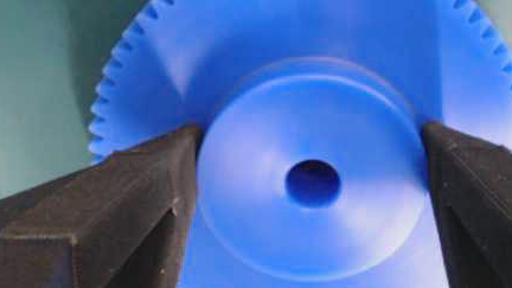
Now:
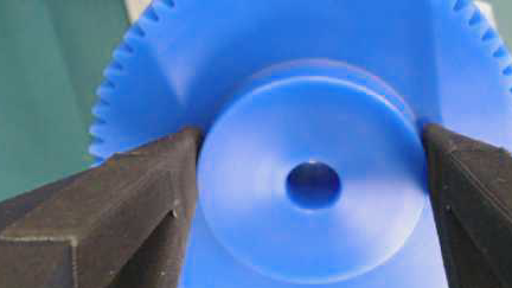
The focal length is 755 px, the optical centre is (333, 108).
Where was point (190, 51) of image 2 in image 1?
moved
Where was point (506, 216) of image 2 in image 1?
on the gripper
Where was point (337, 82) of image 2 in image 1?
moved
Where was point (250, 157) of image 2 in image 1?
moved
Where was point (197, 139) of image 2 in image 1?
moved
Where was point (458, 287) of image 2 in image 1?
on the gripper
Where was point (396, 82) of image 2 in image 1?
moved
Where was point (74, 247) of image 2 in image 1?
on the gripper
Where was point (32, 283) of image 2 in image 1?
on the gripper
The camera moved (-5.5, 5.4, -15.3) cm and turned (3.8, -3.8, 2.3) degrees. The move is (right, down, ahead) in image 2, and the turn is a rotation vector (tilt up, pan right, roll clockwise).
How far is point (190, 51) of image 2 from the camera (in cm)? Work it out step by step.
Match in image 1: it moved, so can't triangulate
Depth by eye ~ 16.1 cm
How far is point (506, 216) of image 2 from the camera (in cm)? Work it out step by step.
Match in image 1: it moves with the camera, so can't triangulate
Depth by eye ~ 10.2 cm
